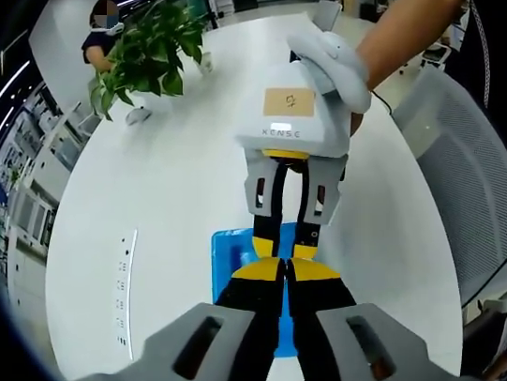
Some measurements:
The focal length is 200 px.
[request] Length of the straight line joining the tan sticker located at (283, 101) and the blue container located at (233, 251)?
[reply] 0.247 meters
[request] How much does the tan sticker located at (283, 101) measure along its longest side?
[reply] 0.025 meters
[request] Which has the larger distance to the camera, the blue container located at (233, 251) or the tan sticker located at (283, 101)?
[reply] The blue container
